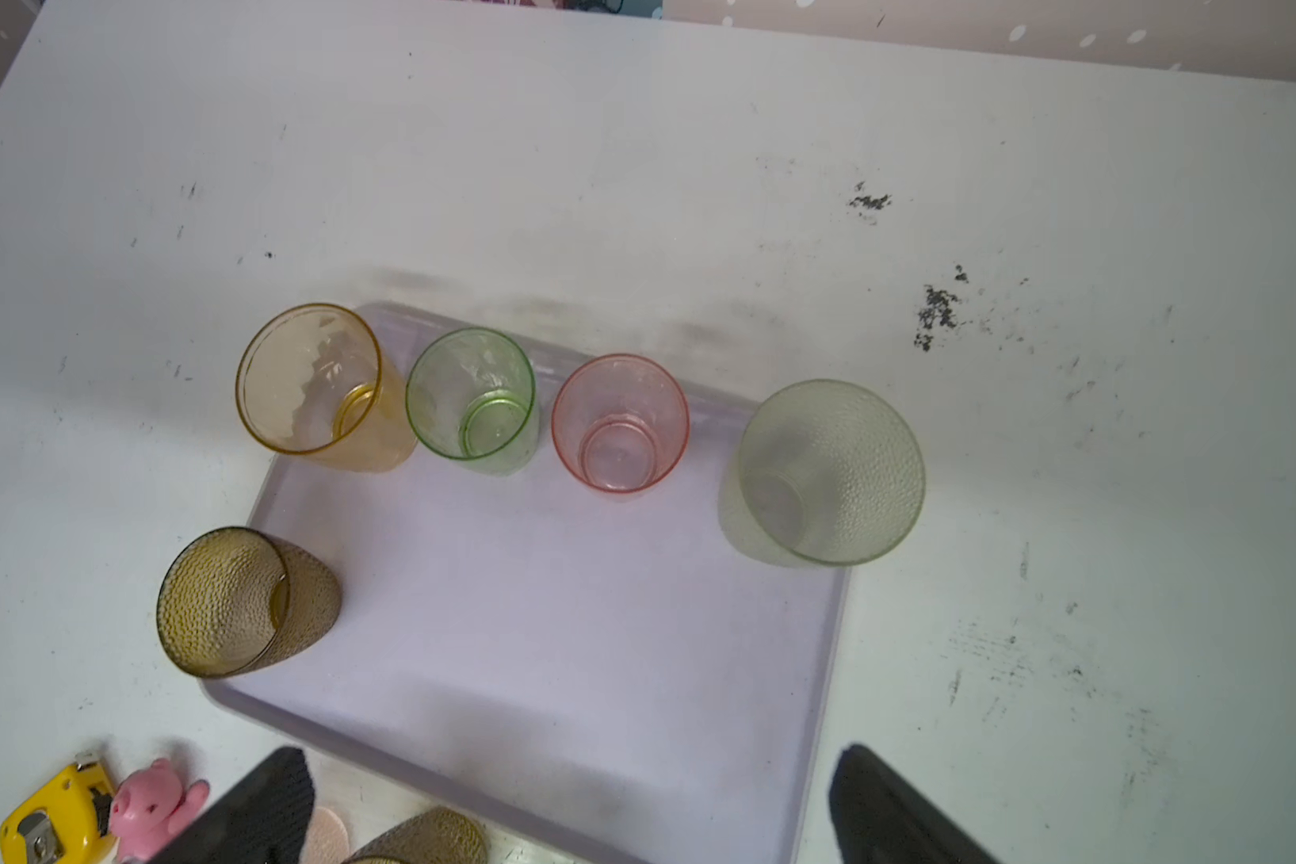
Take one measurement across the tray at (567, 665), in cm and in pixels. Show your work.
Real size ~ 38.8 cm
Edge pixels: (268, 475), (824, 694)
Size in pixels = sqrt((824 - 268)**2 + (694 - 475)**2) = 598 px
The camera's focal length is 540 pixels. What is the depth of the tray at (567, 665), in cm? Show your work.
Distance = focal length * real size / size in pixels = 540 * 38.8 / 598 = 35.0 cm
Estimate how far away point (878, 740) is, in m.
0.31
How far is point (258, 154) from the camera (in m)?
0.45
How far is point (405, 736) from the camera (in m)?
0.33
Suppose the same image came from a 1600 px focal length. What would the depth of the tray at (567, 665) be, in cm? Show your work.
Distance = focal length * real size / size in pixels = 1600 * 38.8 / 598 = 103.8 cm
